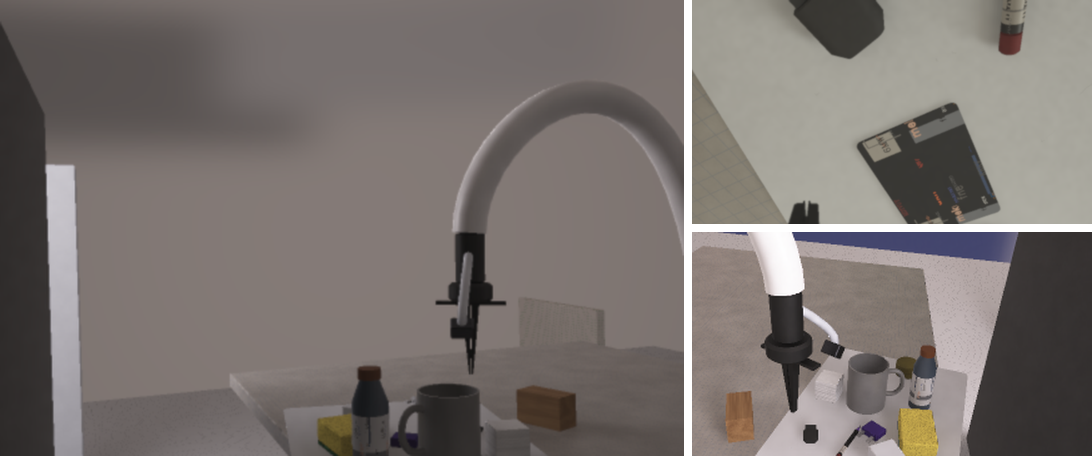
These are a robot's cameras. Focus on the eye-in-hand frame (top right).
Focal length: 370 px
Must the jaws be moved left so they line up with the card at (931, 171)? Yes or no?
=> no
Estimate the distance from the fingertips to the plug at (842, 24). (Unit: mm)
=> 74 mm
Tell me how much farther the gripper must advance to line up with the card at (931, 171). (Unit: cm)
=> 8 cm
